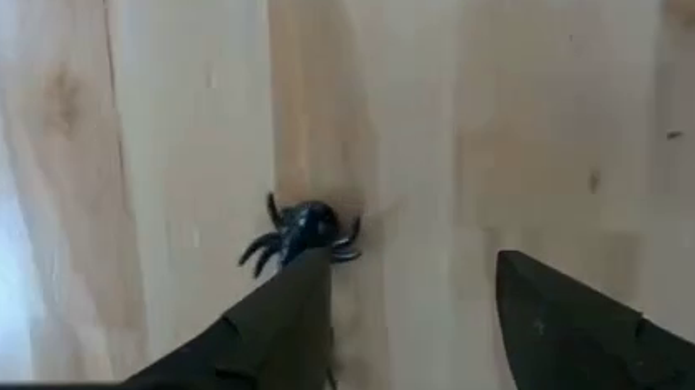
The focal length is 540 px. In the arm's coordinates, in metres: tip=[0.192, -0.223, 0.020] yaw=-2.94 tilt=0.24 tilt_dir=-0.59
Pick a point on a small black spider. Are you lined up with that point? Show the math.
Small black spider: pixel (307, 223)
Going straight down, the gripper lands at: (425, 233)
Offset right in the picture: about -0.030 m
Offset up in the picture: about 0.002 m
Picture right, in the arm's axes = (cos(yaw), sin(yaw)) = (cos(-2.94), sin(-2.94)) = (-0.980, -0.200)
Picture up, in the arm's axes = (-sin(yaw), cos(yaw)) = (0.200, -0.980)
Move = offset right * picture right + offset up * picture up = -0.030 * (-0.980, -0.200) + 0.002 * (0.200, -0.980) = (0.030, 0.004) m
New position = tip + move = (0.192, -0.223) + (0.030, 0.004) = (0.222, -0.219) m
Distance to move = sqrt(0.030^2 + 0.004^2) = 0.030 m
Lined up (within 0.02 m)? 0.030 >= 0.02, so no
